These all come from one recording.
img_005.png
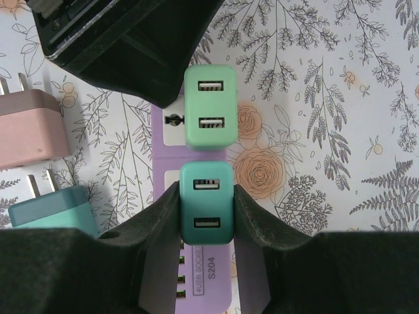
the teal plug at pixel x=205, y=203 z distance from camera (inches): 4.7
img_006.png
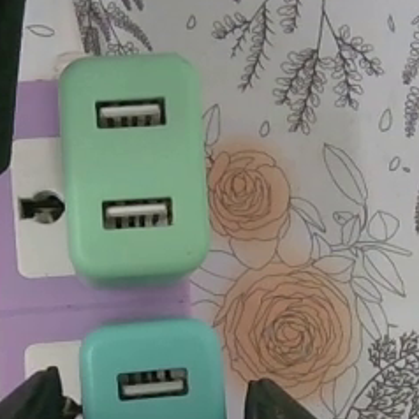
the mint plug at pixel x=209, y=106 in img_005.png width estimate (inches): 1.0
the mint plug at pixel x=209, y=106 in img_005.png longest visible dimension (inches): 1.6
